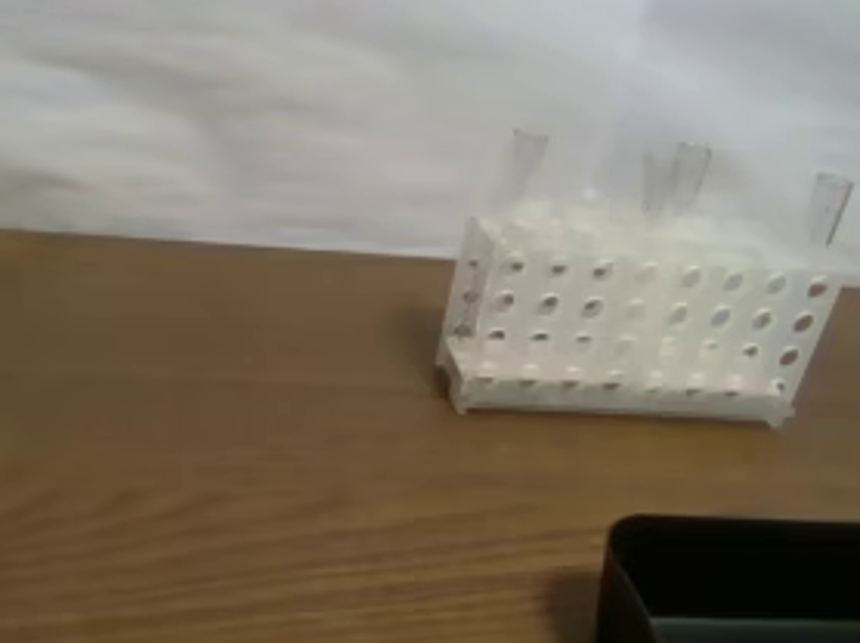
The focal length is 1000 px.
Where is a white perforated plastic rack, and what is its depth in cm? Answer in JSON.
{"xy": [629, 310], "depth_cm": 46.6}
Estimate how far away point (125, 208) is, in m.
0.621
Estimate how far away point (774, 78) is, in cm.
61.7
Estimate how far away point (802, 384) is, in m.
0.559
